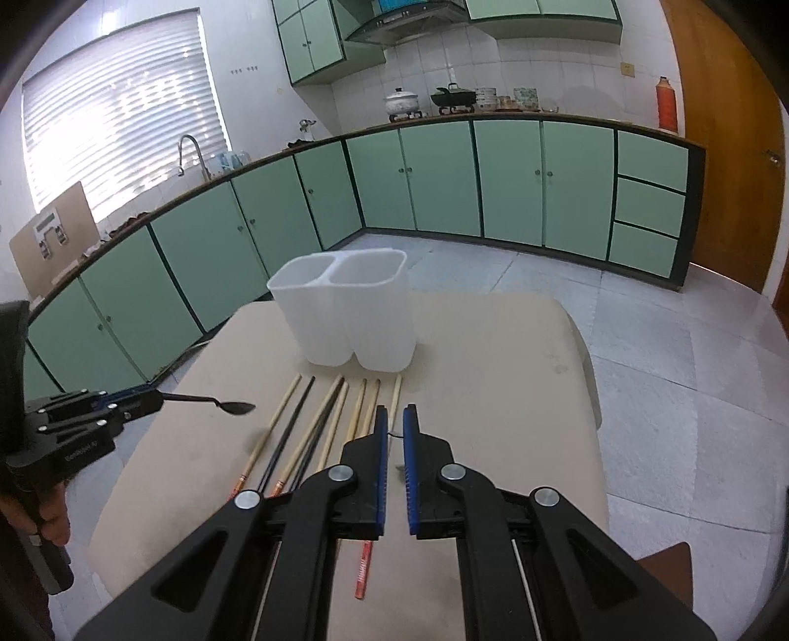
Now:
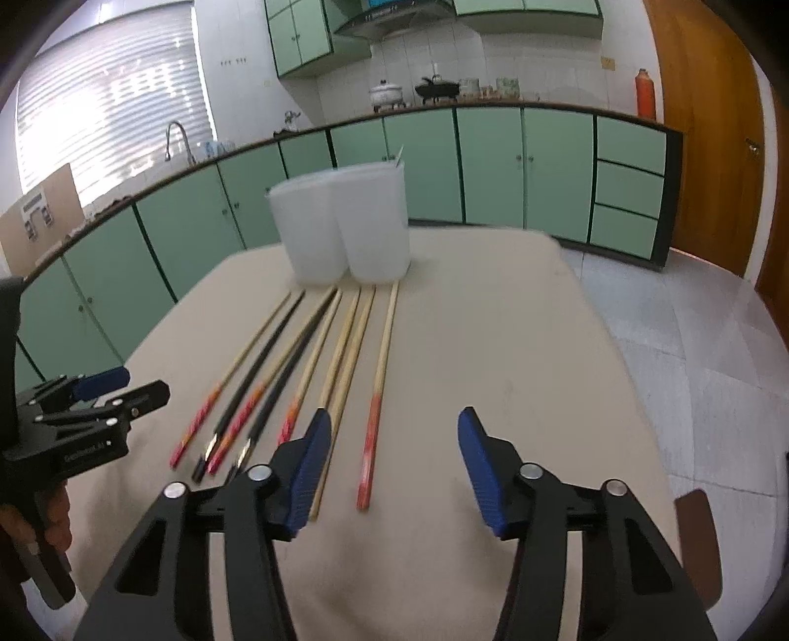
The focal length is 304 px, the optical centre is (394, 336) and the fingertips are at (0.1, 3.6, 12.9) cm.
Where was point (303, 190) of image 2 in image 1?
[308, 289]
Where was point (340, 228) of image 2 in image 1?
[346, 328]
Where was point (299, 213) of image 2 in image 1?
[305, 307]
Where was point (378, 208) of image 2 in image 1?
[382, 312]
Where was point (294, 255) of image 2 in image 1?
[300, 339]
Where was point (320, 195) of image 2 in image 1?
[324, 296]
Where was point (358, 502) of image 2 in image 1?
[356, 594]
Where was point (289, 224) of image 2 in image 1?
[295, 315]
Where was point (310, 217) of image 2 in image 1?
[316, 312]
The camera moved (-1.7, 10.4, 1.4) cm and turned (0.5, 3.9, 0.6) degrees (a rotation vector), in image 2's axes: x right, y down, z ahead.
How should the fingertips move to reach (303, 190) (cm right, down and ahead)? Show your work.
Same point in image 1: (308, 289)
Lens distortion: too large to triangulate
Depth ~ 26.9 cm
Right of the camera ~ -9.2 cm
Down from the camera ~ -14.6 cm
From the fingertips = (right, down, depth) - fingertips = (-9.2, -14.6, 26.9) - (0.1, 3.6, 12.9) = (-9.3, -18.2, 14.0) cm
Between the fingers? no
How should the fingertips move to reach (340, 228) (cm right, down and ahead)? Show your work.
Same point in image 1: (346, 328)
Lens distortion: small
Corrected for the turn = (346, 328) rotated by (-0.5, -3.9, -0.6) degrees = (324, 331)
Disparity in y = 331 - 228 = 103 px
Pixels from centre = 331 - 336 = -5 px
Depth = (focal length * move down - pixels from centre * move ahead) / disparity = (304 * 10.4 - (-5) * 1.4) / 103 = (3161.6 - (-7)) / 103 = 3168.6 / 103 = 30.8 cm
Right of the camera ~ -5.8 cm
Down from the camera ~ -11.5 cm
From the fingertips = (right, down, depth) - fingertips = (-5.8, -11.5, 30.8) - (0.1, 3.6, 12.9) = (-5.9, -15.1, 17.9) cm
Between the fingers? no
